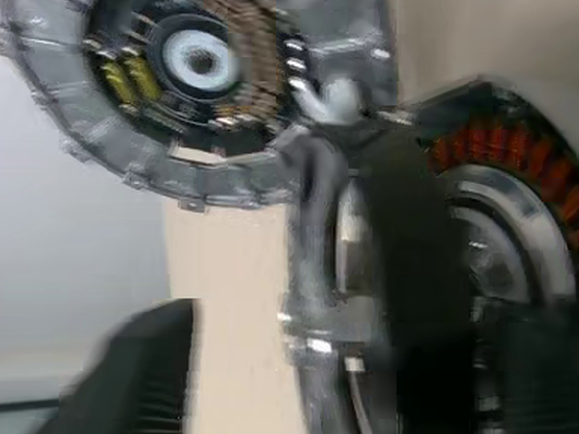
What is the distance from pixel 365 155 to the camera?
0.096 m

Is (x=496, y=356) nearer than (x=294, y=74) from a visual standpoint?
Yes

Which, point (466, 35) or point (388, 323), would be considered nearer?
point (388, 323)

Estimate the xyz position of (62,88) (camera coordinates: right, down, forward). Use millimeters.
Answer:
(-55, -31, 143)

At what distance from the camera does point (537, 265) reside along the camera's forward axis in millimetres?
101

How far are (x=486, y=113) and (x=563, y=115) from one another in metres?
0.016

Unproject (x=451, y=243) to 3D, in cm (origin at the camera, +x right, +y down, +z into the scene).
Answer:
(2.4, 0.4, 8.9)

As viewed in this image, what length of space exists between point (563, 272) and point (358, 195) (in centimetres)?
3.6

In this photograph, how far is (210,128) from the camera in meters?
0.156

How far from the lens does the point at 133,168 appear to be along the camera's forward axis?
0.158 metres

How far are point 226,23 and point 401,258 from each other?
0.248 ft

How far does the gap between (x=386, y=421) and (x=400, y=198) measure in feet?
0.108

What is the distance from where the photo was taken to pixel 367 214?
0.089 meters

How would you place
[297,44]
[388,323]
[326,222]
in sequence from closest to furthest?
[388,323]
[326,222]
[297,44]

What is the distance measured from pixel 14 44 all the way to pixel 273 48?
0.059 metres

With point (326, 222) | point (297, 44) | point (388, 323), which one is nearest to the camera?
point (388, 323)

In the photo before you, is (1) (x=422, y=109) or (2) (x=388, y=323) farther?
(1) (x=422, y=109)

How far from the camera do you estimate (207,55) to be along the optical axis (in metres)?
0.142

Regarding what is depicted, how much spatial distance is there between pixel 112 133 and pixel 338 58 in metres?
0.061

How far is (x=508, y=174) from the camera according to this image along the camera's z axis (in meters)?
0.106

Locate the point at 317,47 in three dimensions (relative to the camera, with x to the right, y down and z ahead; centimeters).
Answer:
(0.6, -3.8, 13.6)

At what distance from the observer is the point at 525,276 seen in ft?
0.340

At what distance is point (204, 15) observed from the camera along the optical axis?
133 mm
